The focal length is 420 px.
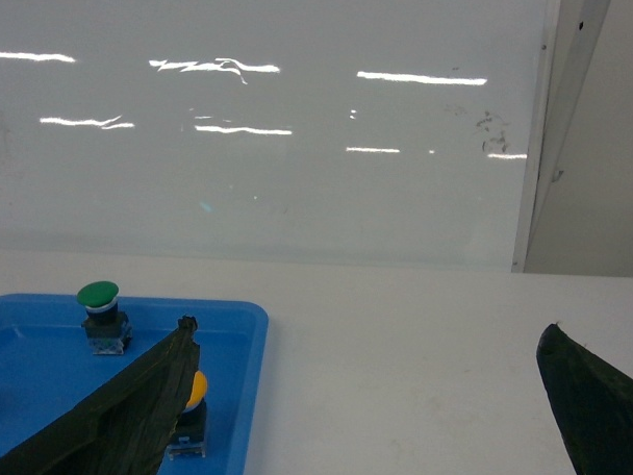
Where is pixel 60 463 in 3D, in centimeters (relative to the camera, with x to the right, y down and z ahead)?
(-3.7, 3.3, 6.1)

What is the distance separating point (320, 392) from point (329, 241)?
0.270m

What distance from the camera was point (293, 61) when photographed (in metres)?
0.581

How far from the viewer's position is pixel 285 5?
1.858 ft

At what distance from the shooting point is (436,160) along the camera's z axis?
0.606 m

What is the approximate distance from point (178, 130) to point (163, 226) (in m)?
0.144

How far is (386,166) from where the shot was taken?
0.609 meters

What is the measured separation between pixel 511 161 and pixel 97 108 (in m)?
0.601

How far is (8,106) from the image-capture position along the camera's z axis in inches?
23.71

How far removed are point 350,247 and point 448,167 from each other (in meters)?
0.187

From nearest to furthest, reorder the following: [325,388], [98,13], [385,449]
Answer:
1. [385,449]
2. [325,388]
3. [98,13]

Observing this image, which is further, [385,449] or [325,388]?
[325,388]

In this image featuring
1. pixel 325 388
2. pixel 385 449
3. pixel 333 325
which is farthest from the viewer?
pixel 333 325

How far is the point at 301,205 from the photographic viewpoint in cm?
62.3

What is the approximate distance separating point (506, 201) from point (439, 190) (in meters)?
0.103

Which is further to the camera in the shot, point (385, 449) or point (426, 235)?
point (426, 235)

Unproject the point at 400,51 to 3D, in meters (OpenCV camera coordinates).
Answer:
(0.115, -0.257, 0.575)

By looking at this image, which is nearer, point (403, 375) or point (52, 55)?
point (403, 375)

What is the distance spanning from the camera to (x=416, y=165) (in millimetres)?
608

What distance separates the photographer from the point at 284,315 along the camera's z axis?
19.97 inches

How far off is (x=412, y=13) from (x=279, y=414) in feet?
1.736

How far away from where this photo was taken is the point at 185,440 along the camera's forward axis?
0.324 m

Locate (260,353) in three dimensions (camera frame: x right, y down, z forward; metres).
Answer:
(-0.055, 0.115, 0.412)
